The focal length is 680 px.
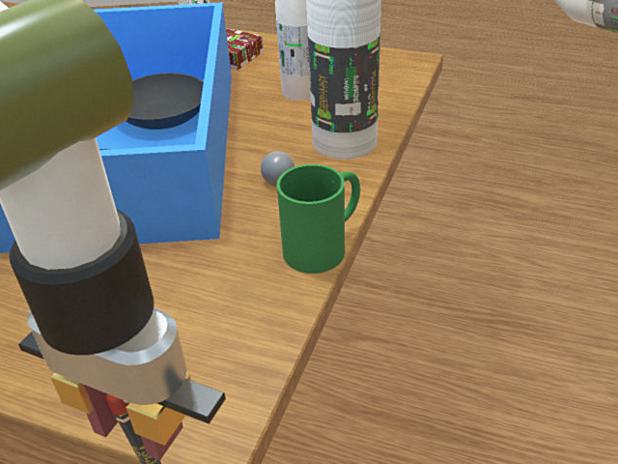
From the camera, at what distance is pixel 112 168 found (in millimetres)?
704

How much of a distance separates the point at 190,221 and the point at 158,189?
5.3cm

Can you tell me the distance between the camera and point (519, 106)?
2430mm

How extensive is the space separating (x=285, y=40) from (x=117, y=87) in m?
0.739

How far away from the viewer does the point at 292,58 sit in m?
0.969

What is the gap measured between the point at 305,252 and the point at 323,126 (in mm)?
227

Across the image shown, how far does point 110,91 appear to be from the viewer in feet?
0.818

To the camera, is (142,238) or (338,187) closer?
(338,187)

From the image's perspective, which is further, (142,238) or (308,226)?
(142,238)

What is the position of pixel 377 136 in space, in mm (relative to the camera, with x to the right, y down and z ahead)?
(91, -128, 906)

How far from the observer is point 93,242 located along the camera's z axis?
0.278 meters

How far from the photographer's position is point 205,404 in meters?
0.330

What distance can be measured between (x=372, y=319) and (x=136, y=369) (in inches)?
54.53

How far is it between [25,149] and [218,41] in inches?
28.18

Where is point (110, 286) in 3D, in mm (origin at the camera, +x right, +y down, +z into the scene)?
(-84, 23, 288)

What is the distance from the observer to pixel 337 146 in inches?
34.45

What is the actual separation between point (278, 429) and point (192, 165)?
87.9 centimetres

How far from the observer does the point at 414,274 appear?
5.854ft

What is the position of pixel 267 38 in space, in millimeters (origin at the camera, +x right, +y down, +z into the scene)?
(-72, -340, 1188)

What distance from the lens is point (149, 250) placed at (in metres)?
0.761
